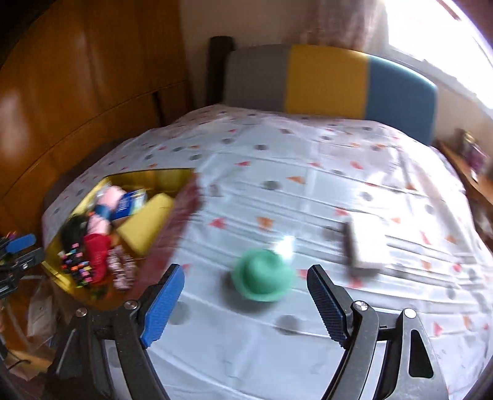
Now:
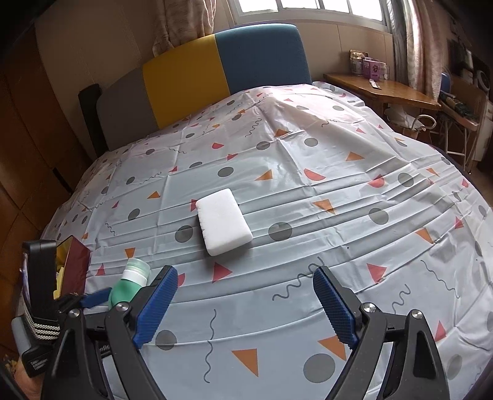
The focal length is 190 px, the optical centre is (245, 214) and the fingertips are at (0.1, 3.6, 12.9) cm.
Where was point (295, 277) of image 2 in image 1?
[401, 309]
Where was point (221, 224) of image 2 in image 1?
[370, 244]
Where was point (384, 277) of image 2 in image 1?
[439, 335]
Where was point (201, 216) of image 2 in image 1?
[354, 229]
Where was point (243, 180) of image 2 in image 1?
[380, 213]
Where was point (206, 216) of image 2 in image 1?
[360, 232]
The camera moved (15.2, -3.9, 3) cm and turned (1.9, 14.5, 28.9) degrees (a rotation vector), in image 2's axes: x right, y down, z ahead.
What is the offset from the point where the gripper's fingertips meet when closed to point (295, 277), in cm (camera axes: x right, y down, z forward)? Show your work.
Same point in image 1: (401, 309)
Lens distortion: too large to triangulate
Depth by eye ~ 19.4 cm
Right of the camera ~ 5.5 cm
Down from the camera ~ 6.9 cm
From the fingertips = (right, down, depth) - fingertips = (5.5, 6.9, 19.4) - (0.1, 3.6, 12.9) = (5.4, 3.3, 6.5) cm
Between the fingers? no
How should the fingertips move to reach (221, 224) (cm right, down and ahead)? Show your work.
Same point in image 1: (370, 244)
Lens distortion: too large to triangulate
Depth by eye ~ 23.9 cm
Right of the camera = (x - centre x) * depth / focal length = (221 - 245) * 23.9 / 190 = -3.0 cm
Down from the camera = (y - centre y) * depth / focal length = (224 - 214) * 23.9 / 190 = 1.3 cm
From the fingertips = (right, down, depth) - fingertips = (-3.0, 1.3, 23.9) - (0.1, 3.6, 12.9) = (-3.1, -2.3, 11.0) cm
Between the fingers? no
